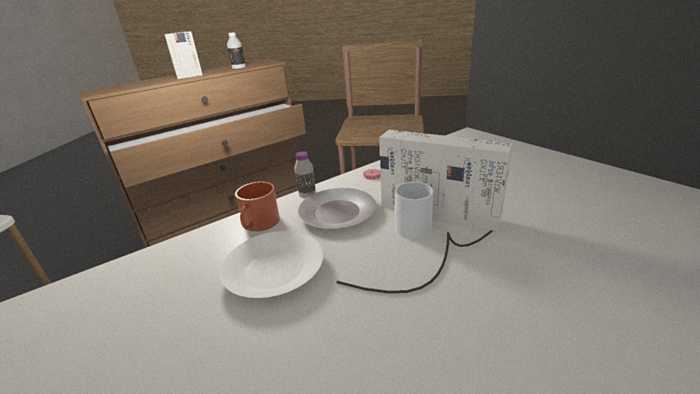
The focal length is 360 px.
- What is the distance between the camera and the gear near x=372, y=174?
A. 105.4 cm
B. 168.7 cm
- A.
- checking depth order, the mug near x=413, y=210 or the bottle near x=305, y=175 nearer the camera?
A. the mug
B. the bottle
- A.
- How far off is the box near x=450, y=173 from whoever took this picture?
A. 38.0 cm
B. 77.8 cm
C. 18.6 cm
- B.
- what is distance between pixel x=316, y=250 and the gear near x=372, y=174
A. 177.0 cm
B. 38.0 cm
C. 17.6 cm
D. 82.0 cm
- B.
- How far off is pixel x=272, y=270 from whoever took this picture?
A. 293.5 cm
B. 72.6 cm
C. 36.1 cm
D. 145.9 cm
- B.
